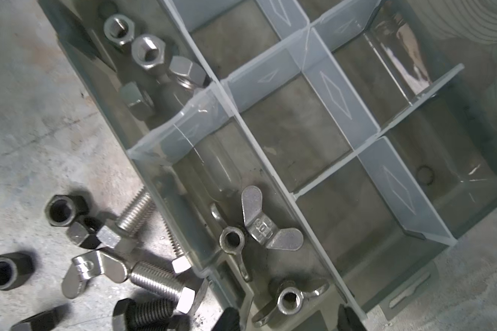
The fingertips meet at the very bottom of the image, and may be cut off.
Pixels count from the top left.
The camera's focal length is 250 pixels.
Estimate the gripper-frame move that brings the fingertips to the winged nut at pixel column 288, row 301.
0.4 centimeters right, then 6.5 centimeters down, then 6.1 centimeters forward
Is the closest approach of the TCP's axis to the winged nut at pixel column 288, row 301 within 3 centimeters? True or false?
false
